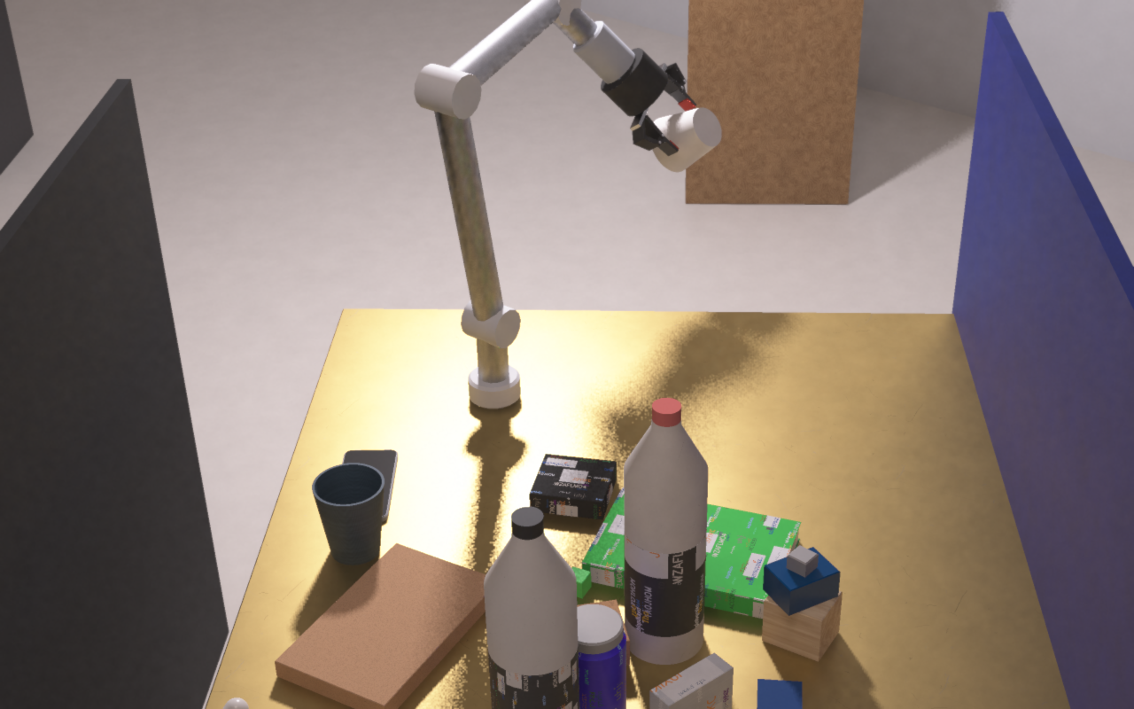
From the viewpoint, the box at (573, 486) is farther than the block at (802, 561) by approximately 0.27 m.
The cup at (688, 136) appears at a camera distance of 2.36 m.
Relative to the camera, pixel (493, 493) sits at a depth of 2.02 m.
From the viewpoint of this photo, pixel (169, 346) is 2.45 m away.
The picture puts pixel (370, 658) at a depth of 1.73 m.
Of pixel (345, 601) and pixel (137, 188), the more remote from the camera is pixel (137, 188).
In camera coordinates, pixel (223, 339) has a depth of 3.64 m.
The 3D distance between the cup at (688, 136) and the box at (573, 486) comes to 0.64 m.
